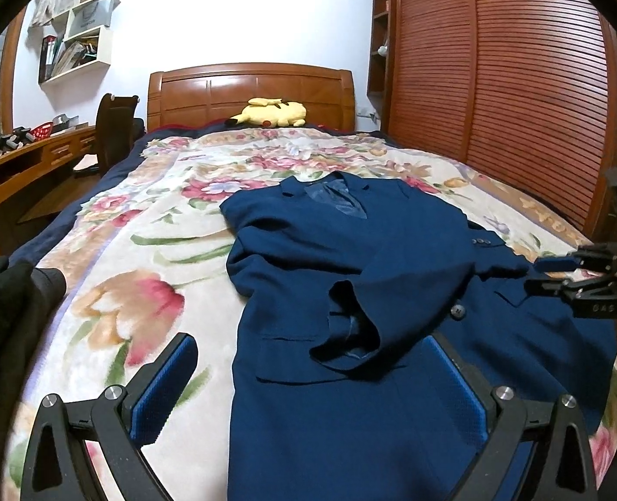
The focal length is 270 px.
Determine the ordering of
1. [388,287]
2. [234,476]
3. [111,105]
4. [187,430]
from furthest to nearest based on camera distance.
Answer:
[111,105]
[388,287]
[187,430]
[234,476]

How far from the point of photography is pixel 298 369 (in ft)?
0.637

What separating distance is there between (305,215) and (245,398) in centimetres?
25.8

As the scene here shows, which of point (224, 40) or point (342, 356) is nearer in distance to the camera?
point (342, 356)

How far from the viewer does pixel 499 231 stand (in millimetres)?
484

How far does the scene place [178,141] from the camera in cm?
121.2

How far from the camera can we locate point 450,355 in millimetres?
83

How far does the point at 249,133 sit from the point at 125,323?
1.329m

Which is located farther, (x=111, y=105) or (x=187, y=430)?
(x=111, y=105)

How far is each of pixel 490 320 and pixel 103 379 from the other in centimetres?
37.9

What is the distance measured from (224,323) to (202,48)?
1.911 meters

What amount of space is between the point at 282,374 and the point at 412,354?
11.3 centimetres

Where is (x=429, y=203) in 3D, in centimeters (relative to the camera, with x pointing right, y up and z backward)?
(24.1, 9.5, -49.1)

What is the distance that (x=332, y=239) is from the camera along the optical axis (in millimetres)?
337

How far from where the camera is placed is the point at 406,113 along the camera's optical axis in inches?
54.53

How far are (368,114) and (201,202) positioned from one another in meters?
1.846

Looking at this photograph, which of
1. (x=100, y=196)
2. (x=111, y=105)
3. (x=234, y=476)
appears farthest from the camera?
(x=111, y=105)

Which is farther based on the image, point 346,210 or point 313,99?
point 313,99

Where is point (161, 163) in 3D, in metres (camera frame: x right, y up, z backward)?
(-0.573, 0.346, -0.899)

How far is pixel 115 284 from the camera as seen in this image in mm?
271

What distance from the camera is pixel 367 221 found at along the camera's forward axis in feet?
1.440

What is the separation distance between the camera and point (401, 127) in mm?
1457

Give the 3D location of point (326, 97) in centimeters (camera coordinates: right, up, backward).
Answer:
(12.9, 108.4, -167.1)
